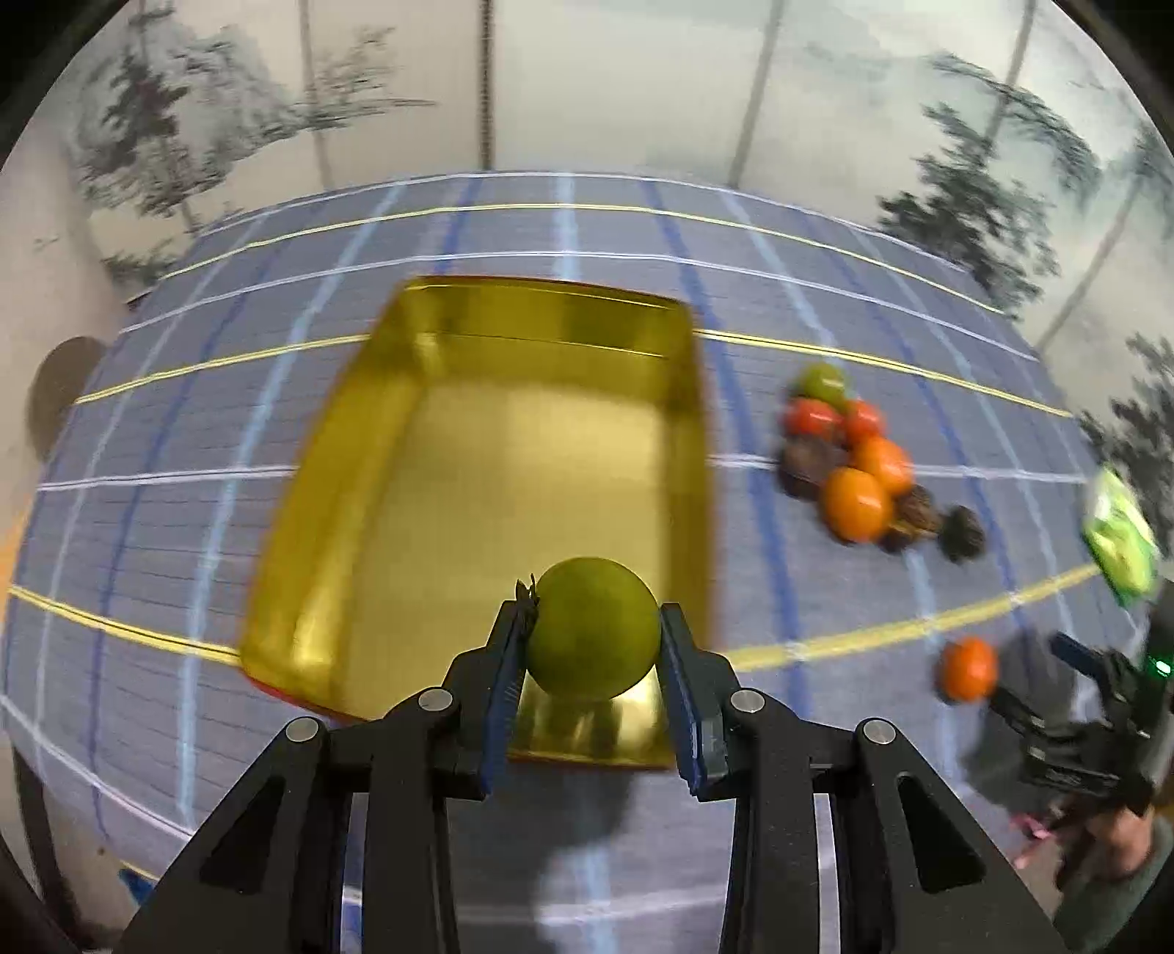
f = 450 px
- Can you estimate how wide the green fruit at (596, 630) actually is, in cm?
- 2.9 centimeters.
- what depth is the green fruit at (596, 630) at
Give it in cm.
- 9.7 centimeters.
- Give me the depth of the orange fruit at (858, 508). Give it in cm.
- 20.7 centimeters.
